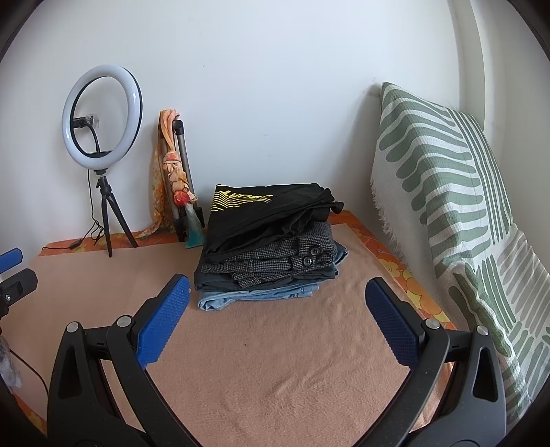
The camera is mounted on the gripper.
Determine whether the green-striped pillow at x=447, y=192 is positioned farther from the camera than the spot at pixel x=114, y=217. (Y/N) N.
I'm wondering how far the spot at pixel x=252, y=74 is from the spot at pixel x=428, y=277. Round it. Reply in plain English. In the real scene, the spot at pixel x=428, y=277 and the spot at pixel x=252, y=74 are separated by 62 centimetres, point to point.
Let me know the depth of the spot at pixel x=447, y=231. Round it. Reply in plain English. In this image, the depth of the spot at pixel x=447, y=231 is roughly 33 centimetres.
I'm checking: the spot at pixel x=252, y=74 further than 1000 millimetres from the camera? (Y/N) N.
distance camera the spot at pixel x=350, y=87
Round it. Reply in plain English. The camera is separated from the spot at pixel x=350, y=87 by 47 centimetres.
